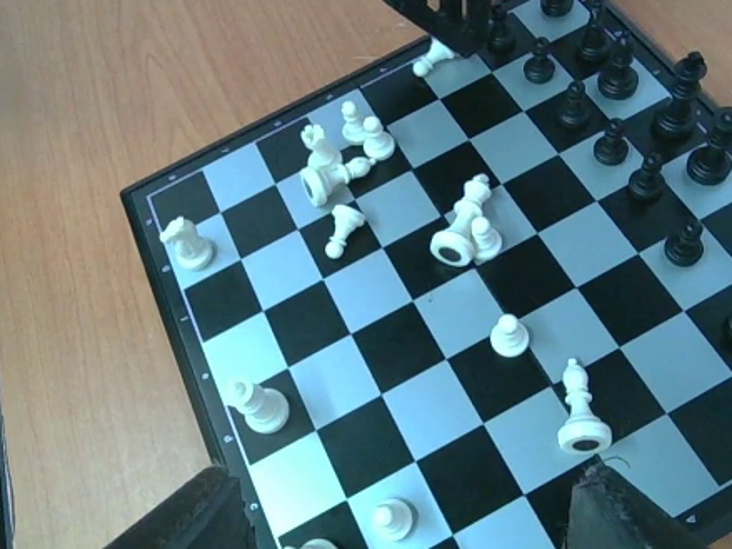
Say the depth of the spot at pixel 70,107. 0.420 meters
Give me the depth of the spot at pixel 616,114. 0.313 meters
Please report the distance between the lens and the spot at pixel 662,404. 0.252 meters
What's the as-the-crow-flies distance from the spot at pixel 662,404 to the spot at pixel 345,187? 0.176 meters
